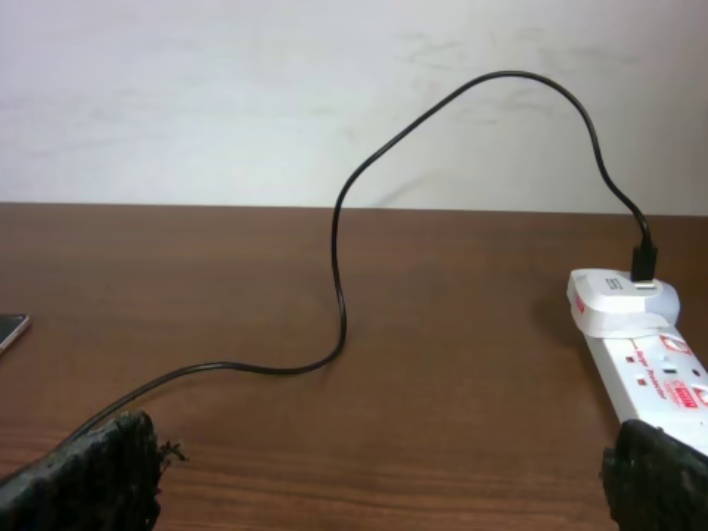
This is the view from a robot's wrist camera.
[request] How far do you reckon point x=362, y=373 is from point x=633, y=64, in centimetres?
[reply] ~45.2 centimeters
[request] From where this photo was taken, how far away is point x=300, y=47, in centimetres?
[reply] ~54.4 centimeters
[request] Tell me the distance between the camera and point x=362, y=373. Answer in centimetres.
[reply] ~35.8 centimeters
[request] Point x=658, y=382 — depth, in centimetres?
[reply] ~29.7 centimeters
[request] For this photo, is point x=633, y=64 or point x=34, y=232 closer to the camera?
[reply] point x=633, y=64
[request] farther from camera: point x=463, y=270 or point x=446, y=325?
[reply] point x=463, y=270
